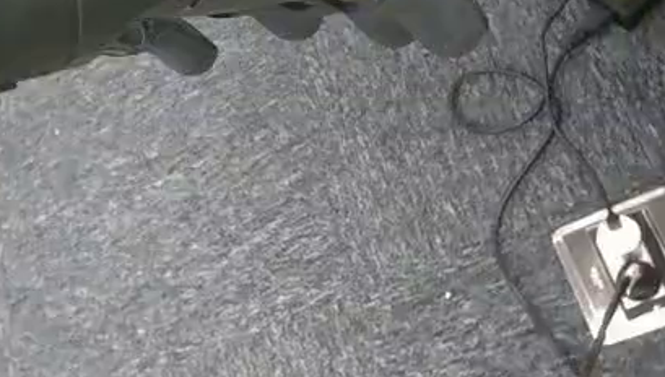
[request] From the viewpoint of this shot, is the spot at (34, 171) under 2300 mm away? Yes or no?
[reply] yes
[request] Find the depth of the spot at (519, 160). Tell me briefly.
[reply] About 678 mm from the camera.
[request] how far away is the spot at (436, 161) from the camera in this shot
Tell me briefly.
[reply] It's roughly 712 mm from the lens.
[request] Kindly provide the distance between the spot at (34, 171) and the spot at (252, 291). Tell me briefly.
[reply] 404 mm or so.
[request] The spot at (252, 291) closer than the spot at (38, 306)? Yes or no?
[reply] yes
